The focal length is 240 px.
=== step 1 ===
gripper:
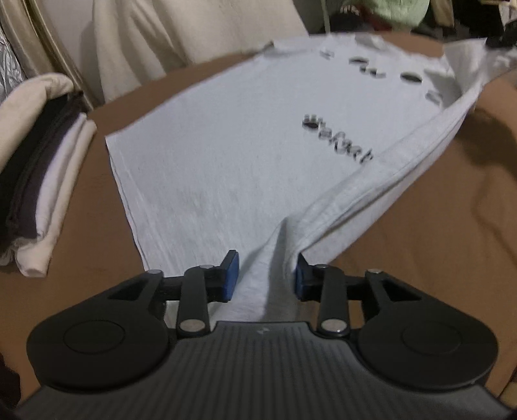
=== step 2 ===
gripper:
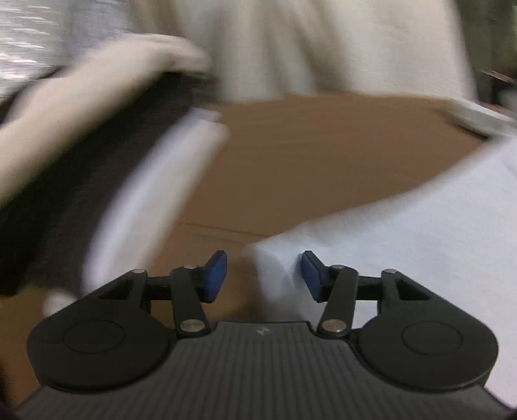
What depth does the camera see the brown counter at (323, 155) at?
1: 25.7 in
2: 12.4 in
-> 2
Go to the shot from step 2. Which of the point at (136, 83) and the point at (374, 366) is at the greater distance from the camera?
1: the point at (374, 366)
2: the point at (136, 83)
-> 2
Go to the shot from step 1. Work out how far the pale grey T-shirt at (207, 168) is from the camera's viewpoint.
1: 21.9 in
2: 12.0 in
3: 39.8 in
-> 2
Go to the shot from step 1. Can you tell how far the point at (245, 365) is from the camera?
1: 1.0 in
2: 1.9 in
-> 2
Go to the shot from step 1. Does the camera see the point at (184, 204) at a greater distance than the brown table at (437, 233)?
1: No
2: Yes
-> 2
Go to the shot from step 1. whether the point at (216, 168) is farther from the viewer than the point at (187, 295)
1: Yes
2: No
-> 1
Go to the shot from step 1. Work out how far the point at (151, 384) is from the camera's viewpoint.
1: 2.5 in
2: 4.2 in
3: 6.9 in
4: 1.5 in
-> 4
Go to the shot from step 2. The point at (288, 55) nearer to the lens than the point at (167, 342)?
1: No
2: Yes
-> 1
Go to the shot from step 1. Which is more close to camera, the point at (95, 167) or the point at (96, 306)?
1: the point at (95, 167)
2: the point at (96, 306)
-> 2
